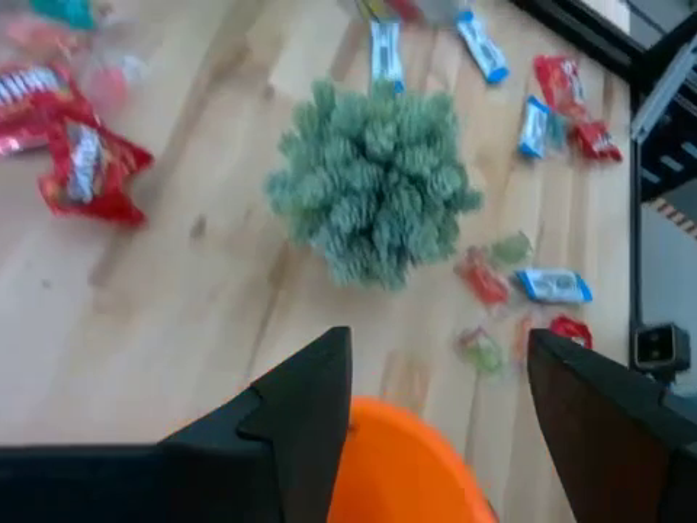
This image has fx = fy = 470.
Say the move that gets the fingers lined up with the orange bucket at (405, 481). Round it. Tell me briefly.
You'd go 1 centimeter left and 15 centimeters down.

What move in the plane perpendicular to the gripper's axis makes the tool tip face the red packet at (99, 161) head-on? Round it. Tell me briefly.
I'd say 21 centimeters left and 1 centimeter up.

How far is the orange bucket at (405, 481) in front of your fingers, counting only the direction they point? Round it. Tell me briefly.
11 centimeters ahead.

